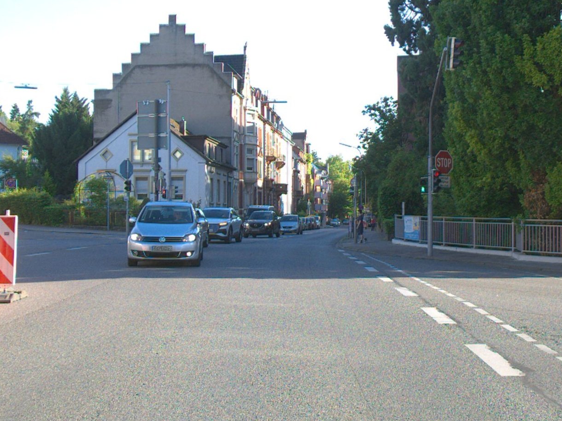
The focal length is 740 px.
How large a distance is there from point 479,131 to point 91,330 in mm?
19956

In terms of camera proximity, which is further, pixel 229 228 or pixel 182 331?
pixel 229 228

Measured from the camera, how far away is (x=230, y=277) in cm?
1547

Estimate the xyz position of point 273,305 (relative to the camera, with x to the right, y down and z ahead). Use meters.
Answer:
(-0.11, 1.35, 11.03)

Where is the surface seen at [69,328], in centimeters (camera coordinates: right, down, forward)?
(-255, 135, 913)

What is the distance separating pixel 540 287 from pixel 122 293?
7.96 metres

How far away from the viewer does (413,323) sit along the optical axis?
944 cm

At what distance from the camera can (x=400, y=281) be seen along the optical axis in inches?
601

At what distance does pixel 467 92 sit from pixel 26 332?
18868 mm

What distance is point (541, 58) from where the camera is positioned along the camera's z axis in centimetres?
2207

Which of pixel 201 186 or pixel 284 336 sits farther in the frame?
pixel 201 186

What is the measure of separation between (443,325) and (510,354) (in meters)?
1.90

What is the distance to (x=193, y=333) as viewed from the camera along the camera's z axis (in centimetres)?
879

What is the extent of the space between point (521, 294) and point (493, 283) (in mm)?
2457

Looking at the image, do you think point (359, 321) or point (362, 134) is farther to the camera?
point (362, 134)

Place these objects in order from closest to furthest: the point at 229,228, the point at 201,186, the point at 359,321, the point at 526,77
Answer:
the point at 359,321 < the point at 526,77 < the point at 229,228 < the point at 201,186

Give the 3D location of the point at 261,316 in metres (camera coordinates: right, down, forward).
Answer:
(-0.26, 1.37, 10.08)

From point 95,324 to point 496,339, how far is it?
493 centimetres

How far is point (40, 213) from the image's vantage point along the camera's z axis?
169 ft

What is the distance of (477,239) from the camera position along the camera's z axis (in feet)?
98.6

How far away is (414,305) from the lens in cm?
1115

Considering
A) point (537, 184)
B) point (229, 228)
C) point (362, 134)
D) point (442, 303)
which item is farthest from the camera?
point (362, 134)

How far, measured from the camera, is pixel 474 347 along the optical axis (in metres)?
7.85
